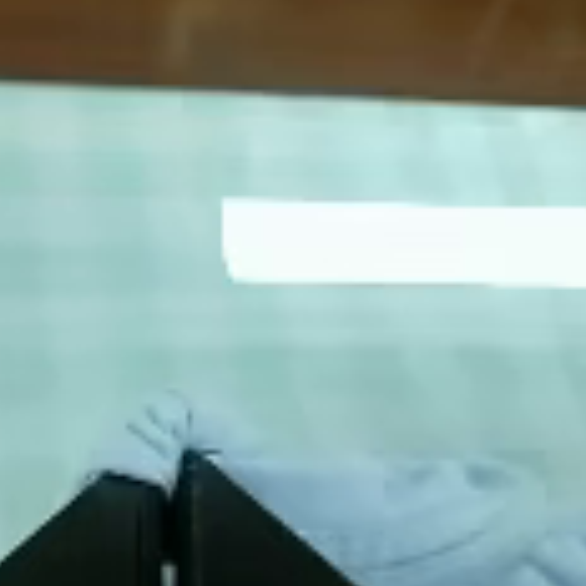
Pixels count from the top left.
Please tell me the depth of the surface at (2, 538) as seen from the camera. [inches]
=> 25.8 inches
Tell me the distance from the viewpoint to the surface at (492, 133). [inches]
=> 37.4 inches
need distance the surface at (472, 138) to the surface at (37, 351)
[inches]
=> 15.4 inches
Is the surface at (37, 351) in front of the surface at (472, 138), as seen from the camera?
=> yes
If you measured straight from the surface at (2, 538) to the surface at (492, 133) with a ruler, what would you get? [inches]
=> 19.7 inches
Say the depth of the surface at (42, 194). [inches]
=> 31.4 inches
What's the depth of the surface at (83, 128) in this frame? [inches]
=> 33.1 inches
